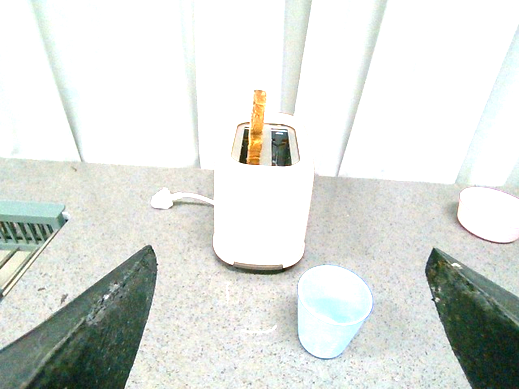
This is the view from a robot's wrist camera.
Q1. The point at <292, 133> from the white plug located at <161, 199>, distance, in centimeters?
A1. 26.4

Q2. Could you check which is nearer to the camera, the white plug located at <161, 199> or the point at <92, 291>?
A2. point at <92, 291>

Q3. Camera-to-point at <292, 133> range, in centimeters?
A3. 49.0

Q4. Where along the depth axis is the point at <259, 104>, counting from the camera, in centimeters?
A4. 39.3

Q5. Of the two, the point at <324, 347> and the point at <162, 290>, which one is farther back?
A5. point at <162, 290>

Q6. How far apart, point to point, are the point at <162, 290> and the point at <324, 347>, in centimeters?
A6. 22.1

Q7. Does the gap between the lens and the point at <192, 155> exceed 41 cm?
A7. yes

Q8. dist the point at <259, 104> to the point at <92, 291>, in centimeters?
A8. 34.8

